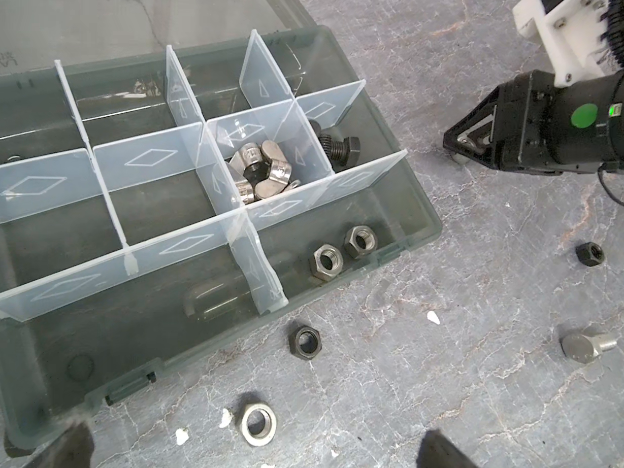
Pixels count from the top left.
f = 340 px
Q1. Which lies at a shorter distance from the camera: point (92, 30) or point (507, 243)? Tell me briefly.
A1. It's point (92, 30).

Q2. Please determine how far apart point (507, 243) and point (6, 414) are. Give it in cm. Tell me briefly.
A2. I get 41.7 cm.

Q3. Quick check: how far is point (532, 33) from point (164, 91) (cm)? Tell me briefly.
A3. Close to 30.1 cm.

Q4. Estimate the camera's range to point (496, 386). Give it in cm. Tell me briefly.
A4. Approximately 31.1 cm.

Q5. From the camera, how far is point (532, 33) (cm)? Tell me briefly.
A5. 31.8 cm from the camera.

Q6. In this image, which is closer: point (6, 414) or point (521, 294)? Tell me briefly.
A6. Point (6, 414) is closest.

